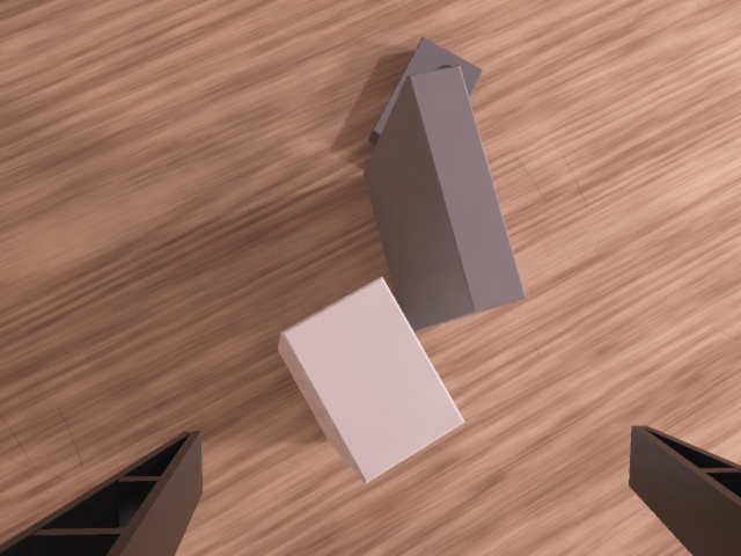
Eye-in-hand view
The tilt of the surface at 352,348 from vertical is 90 degrees.
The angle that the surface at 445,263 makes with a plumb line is 0 degrees.
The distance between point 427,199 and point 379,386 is 80 mm.
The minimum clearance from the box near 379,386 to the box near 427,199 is 25 mm.
